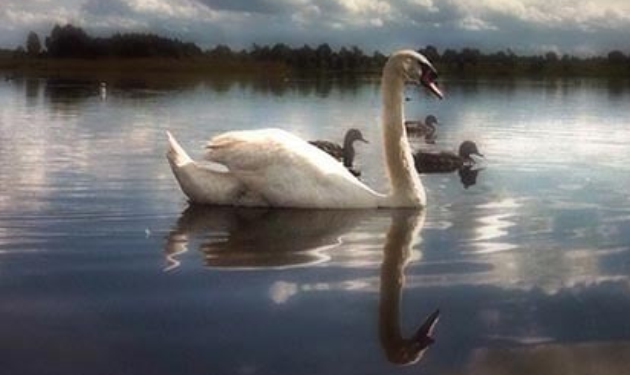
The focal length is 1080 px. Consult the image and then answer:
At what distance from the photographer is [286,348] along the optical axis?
290 inches

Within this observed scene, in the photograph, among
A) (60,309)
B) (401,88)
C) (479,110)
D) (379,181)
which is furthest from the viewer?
(479,110)

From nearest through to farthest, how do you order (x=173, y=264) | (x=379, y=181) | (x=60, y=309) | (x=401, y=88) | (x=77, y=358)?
(x=77, y=358) < (x=60, y=309) < (x=173, y=264) < (x=401, y=88) < (x=379, y=181)

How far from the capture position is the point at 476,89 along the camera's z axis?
69.9 metres

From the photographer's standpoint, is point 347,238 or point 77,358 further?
point 347,238

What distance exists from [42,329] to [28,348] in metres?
0.46

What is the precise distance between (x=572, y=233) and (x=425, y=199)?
292 centimetres

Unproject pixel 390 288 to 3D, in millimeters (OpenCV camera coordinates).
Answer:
(646, 842, 9171)

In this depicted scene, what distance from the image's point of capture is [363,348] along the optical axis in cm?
736

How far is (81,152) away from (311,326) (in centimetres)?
1400

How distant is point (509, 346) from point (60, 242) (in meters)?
5.82

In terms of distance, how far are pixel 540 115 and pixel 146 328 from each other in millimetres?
31026

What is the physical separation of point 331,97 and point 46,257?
140 feet

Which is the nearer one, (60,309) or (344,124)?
(60,309)

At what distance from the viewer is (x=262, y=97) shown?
51.9m

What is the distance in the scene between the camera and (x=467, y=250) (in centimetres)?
1097

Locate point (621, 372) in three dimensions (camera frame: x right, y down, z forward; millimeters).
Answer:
(1913, 1159, 6685)

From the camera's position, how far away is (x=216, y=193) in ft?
45.4

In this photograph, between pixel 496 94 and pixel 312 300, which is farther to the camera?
pixel 496 94

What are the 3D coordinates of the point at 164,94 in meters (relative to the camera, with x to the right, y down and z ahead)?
(-7.07, -4.49, 52.62)

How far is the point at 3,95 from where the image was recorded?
159 ft

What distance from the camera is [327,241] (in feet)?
37.9

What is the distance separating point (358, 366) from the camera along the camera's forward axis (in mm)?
6950
